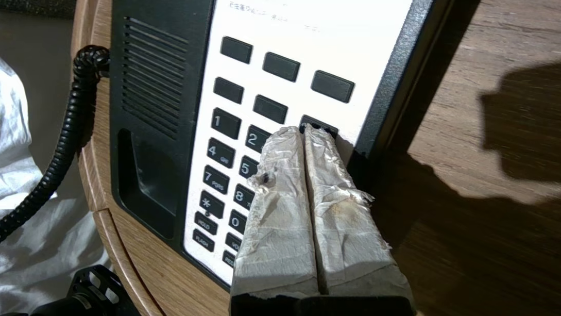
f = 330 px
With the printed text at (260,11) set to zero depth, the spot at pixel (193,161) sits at 41 millimeters.
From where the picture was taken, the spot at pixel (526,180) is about 131 millimeters away.
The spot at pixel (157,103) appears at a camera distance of 154 millimeters.
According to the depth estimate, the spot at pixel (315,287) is 70 millimeters from the camera.
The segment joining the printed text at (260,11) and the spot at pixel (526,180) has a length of 120 millimeters.
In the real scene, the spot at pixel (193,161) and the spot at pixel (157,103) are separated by 32 millimeters, point to point.
